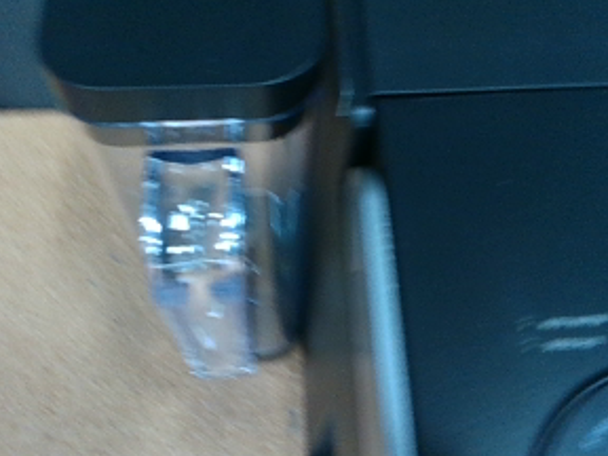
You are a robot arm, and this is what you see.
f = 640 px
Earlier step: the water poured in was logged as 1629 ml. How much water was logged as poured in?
The log recorded 1629 ml of water poured in.
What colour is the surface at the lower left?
Tan or light brown.
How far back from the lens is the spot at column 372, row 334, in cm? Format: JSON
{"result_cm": 14.9}
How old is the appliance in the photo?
Can't tell from the photo.
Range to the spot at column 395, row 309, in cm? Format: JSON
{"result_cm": 14.4}
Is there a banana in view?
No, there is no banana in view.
